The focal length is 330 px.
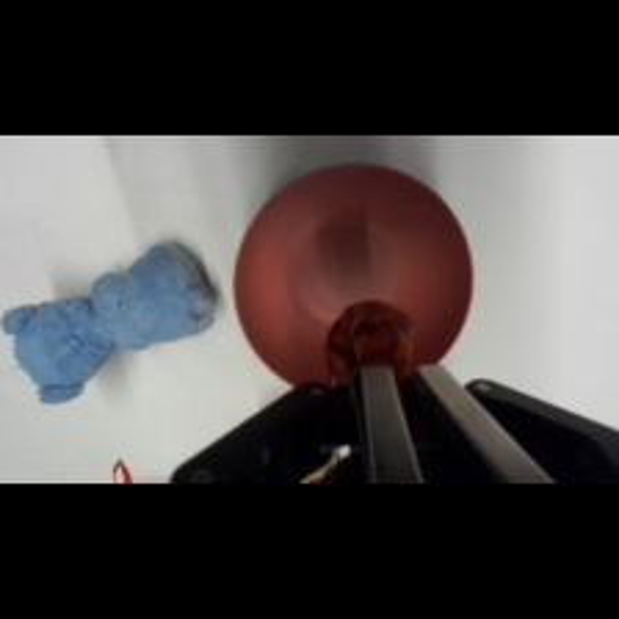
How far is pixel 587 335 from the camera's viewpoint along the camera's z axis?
304 mm

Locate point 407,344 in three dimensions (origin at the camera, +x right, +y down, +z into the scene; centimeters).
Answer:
(3.8, 1.2, 13.1)

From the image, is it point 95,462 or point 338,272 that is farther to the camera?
point 95,462

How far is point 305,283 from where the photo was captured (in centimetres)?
29.6

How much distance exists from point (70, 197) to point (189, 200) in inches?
4.06

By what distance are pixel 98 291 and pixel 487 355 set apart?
341 millimetres

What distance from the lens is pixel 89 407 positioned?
0.337m

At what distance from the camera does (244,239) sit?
0.241m

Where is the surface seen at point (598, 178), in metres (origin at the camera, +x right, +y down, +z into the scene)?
(0.234, -0.111, 0.272)

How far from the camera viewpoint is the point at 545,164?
271 mm

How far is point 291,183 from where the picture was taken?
0.239 meters

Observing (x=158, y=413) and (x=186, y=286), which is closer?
(x=186, y=286)

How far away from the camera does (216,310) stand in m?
0.309

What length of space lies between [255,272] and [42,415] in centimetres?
27.8

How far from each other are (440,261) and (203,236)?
199 mm

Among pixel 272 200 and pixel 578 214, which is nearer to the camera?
pixel 272 200

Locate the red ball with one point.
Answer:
(368, 335)

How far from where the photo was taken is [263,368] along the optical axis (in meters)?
0.322
